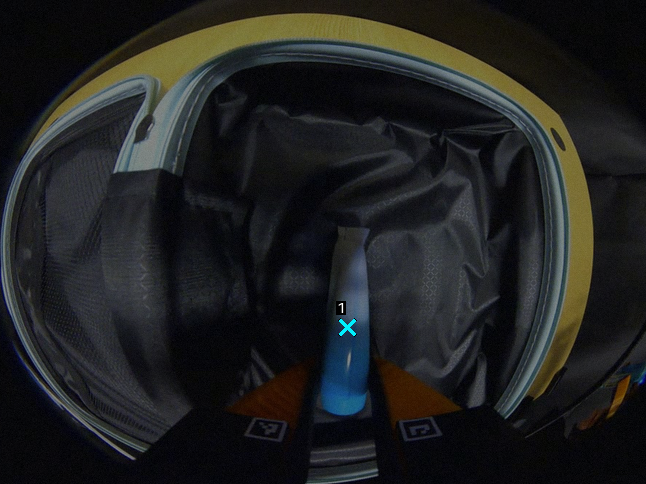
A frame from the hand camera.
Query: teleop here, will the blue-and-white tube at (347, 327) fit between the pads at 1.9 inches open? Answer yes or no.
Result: Yes
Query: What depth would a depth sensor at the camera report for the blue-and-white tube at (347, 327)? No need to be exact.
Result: 5 inches
